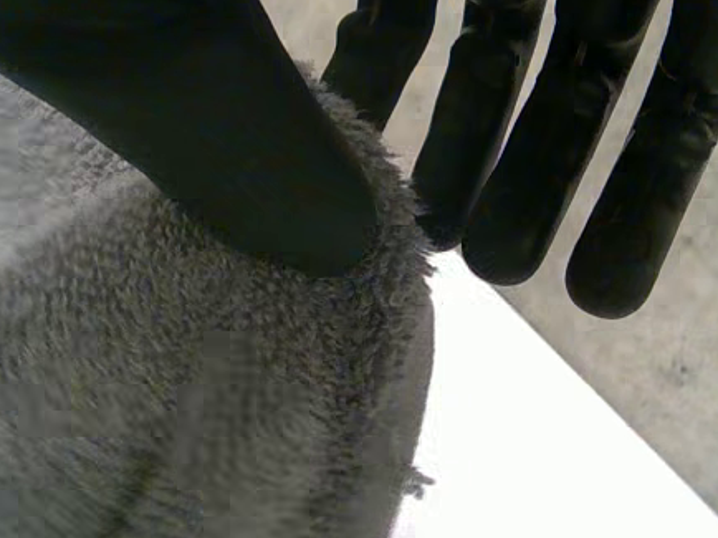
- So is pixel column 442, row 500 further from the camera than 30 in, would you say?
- no
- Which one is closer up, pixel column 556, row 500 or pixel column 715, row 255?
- pixel column 556, row 500
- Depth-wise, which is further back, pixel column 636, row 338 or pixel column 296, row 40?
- pixel column 296, row 40
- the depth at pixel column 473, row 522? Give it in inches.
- 15.2 in
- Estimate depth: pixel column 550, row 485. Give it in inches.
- 18.1 in
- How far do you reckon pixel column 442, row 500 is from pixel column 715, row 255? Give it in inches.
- 14.0 in
